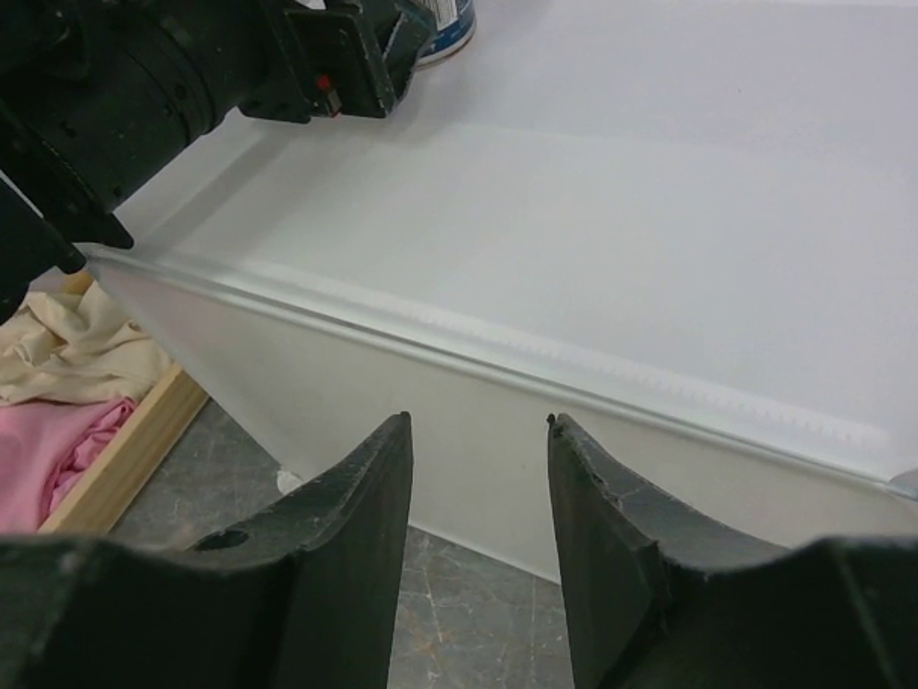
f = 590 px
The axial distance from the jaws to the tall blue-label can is 29.0 cm.
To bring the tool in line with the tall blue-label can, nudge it left.
